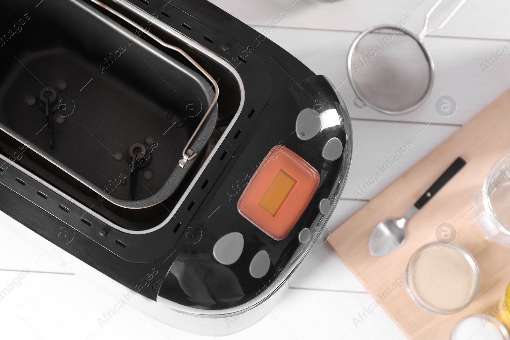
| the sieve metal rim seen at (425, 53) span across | 10.8 centimeters |
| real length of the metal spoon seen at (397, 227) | 15.0 centimeters |
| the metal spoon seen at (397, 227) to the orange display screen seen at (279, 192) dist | 19.7 centimeters |
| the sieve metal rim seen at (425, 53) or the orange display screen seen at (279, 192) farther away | The sieve metal rim |
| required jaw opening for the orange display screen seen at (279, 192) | 5.6 centimeters |
